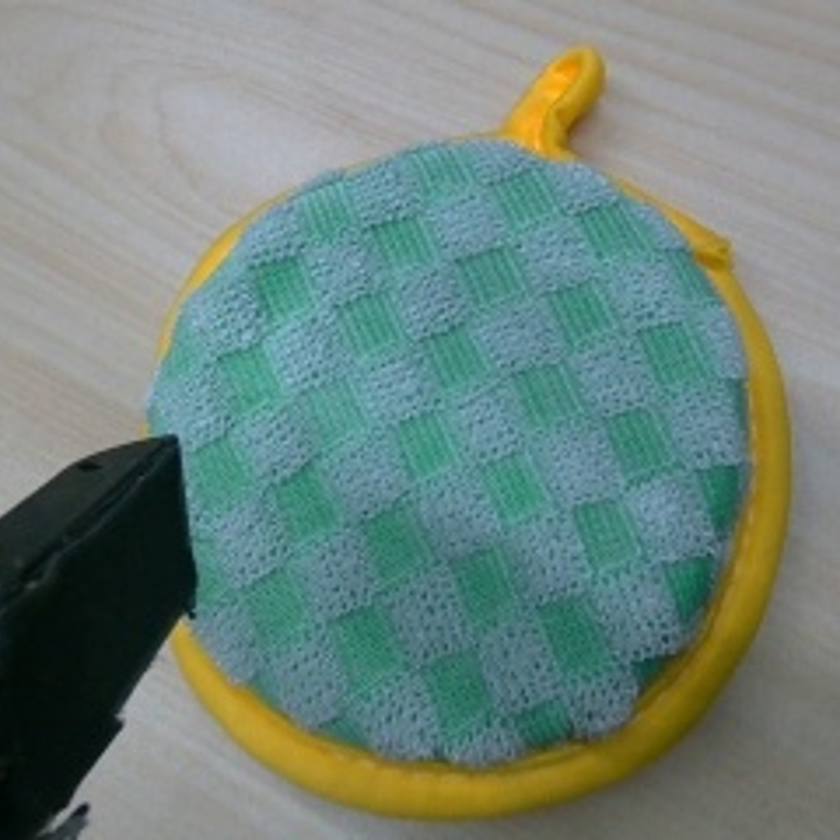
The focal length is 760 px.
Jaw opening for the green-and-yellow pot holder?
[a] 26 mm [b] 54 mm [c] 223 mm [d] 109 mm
[d] 109 mm
